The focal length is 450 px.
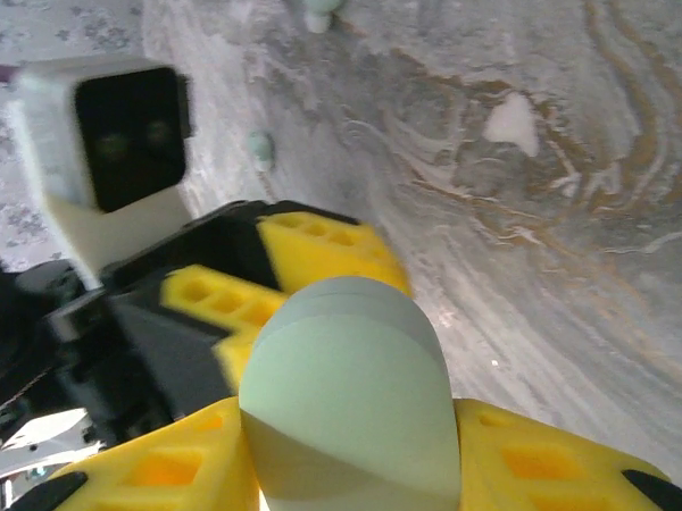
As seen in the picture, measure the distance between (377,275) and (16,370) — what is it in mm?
167

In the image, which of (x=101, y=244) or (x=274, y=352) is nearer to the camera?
(x=274, y=352)

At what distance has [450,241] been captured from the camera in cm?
18.2

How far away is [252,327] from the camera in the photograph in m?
0.118

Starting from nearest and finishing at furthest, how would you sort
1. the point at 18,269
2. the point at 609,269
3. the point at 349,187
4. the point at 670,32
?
the point at 670,32
the point at 609,269
the point at 349,187
the point at 18,269

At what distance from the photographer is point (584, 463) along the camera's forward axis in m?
0.064

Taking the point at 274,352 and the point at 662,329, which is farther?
the point at 662,329

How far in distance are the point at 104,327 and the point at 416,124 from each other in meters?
0.141

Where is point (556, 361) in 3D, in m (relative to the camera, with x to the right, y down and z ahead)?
(0.075, 0.037, 0.152)

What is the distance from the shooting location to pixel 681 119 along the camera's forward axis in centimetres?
10.7

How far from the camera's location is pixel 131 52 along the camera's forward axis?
576 millimetres

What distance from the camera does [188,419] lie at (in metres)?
0.082

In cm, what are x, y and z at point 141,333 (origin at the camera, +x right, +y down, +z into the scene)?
(-5.7, 2.2, 12.7)

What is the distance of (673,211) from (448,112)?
83 millimetres

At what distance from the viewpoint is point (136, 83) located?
13.8 centimetres

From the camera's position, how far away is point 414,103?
18.1 cm

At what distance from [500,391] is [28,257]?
2.202 feet

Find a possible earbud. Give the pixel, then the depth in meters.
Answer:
(259,151), 0.295 meters

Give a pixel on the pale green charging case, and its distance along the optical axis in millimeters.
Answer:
(348, 403), 76 millimeters
